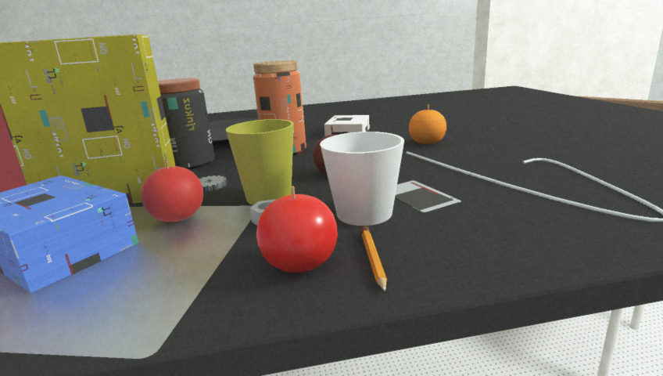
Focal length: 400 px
Input: distance camera the card located at x=423, y=197
A) 0.47 m
B) 0.24 m
Output: A) 0.47 m
Input: How much distance lies between the card located at x=423, y=197 and pixel x=292, y=118, point to point?
A) 0.28 m
B) 0.50 m
Output: A) 0.28 m
Input: Determine whether the cup located at x=263, y=157 or pixel x=292, y=118 is closer to the camera.
A) pixel x=292, y=118
B) the cup located at x=263, y=157
Output: B) the cup located at x=263, y=157
Input: Between the pencil located at x=374, y=258 and pixel x=105, y=63, how much farther out is the latter?
A) 0.47 m
B) 0.29 m
C) 0.18 m
D) 0.11 m
Output: D) 0.11 m
